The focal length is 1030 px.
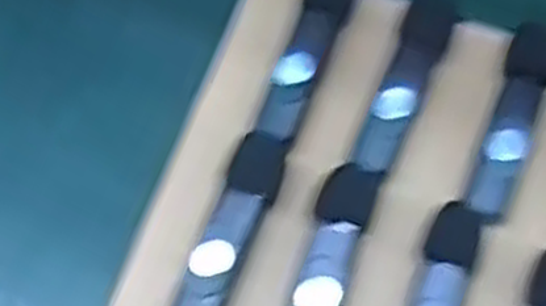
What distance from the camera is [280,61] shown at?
0.324 meters

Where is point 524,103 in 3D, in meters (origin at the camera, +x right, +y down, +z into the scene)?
(0.078, -0.016, 0.323)

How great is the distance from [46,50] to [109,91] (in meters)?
0.025

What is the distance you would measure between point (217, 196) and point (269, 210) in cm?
1.7

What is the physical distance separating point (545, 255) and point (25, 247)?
0.159 meters

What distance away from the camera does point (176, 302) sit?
11.88 inches

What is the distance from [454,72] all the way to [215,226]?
0.299 feet

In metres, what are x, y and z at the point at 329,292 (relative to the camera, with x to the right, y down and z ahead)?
(0.016, 0.040, 0.298)

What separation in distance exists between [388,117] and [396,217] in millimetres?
32

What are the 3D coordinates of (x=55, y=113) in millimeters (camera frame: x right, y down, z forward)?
(-71, -13, 338)

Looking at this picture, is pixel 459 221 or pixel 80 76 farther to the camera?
pixel 80 76

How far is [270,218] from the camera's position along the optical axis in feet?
1.034

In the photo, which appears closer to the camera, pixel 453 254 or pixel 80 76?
pixel 453 254

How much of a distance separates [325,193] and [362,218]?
14mm

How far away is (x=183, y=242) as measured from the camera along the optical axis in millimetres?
309

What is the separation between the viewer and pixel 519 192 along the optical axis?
0.317 meters

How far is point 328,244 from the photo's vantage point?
1.004ft

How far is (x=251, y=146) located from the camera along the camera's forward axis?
1.040ft

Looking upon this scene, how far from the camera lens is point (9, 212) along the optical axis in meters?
0.324

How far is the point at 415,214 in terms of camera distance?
0.313m
